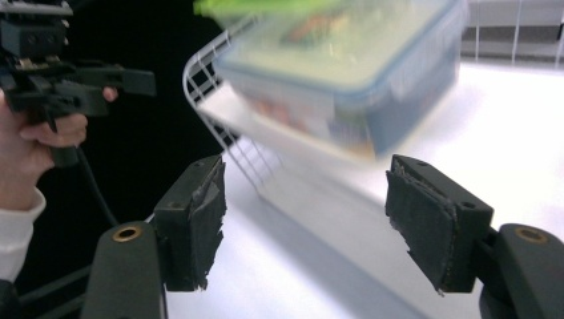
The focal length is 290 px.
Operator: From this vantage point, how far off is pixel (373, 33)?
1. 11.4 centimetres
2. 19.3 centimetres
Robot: 2
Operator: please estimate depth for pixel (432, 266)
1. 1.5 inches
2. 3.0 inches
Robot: 2
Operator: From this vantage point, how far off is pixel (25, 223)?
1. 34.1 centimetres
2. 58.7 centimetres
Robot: 1
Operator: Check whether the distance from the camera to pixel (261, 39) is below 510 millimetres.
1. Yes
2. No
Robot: 1
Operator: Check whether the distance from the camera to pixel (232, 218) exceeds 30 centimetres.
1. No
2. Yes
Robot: 2
